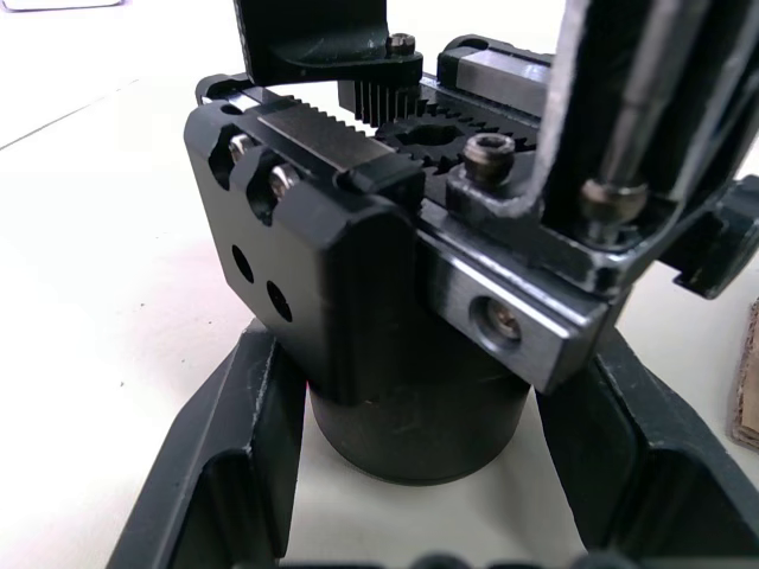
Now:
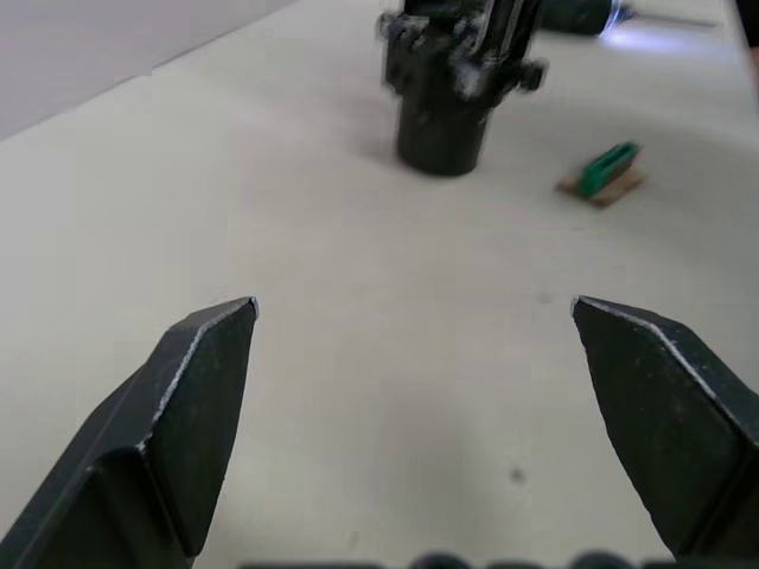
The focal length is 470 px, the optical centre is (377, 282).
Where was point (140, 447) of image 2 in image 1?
on the gripper
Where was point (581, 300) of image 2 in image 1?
on the gripper
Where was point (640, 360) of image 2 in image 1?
on the gripper
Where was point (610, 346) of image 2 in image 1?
on the gripper
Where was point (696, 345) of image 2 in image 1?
on the gripper
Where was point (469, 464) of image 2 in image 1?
out of view
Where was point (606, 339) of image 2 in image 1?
on the gripper
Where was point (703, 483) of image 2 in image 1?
on the gripper
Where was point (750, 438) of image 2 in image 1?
on the gripper
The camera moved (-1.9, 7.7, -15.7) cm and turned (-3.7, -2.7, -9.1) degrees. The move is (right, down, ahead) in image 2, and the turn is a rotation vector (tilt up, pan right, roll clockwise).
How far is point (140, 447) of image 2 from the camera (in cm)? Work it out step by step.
Same point in image 1: it moves with the camera, so can't triangulate
Depth: about 5.7 cm
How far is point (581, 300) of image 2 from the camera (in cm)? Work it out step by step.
Same point in image 1: it moves with the camera, so can't triangulate
Depth: about 10.2 cm
